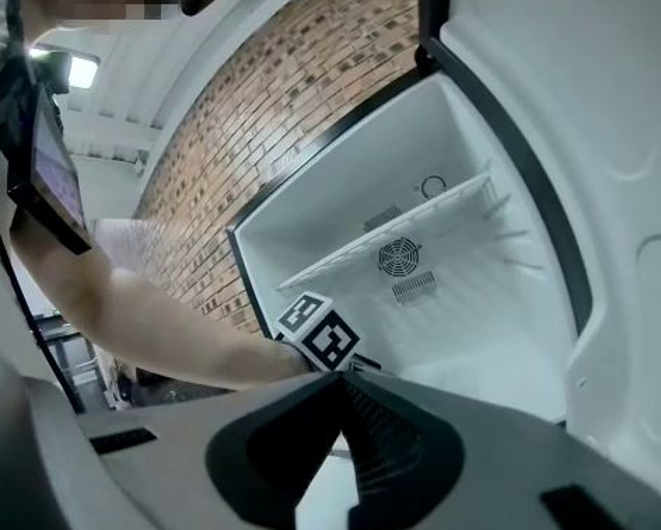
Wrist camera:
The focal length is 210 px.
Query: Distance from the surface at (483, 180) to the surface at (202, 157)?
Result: It comes to 1219 mm.
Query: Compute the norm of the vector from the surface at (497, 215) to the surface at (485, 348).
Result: About 248 mm, straight-line.
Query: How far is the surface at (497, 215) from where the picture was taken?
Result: 224 mm from the camera.
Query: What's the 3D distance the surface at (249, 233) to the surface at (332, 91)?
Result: ~581 mm
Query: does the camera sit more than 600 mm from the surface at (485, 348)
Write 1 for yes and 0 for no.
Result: 0
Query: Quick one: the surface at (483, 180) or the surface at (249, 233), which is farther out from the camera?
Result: The surface at (249, 233) is the more distant one.
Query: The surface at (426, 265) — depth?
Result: That's 365 mm.
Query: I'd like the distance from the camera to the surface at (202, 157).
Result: Approximately 946 mm.
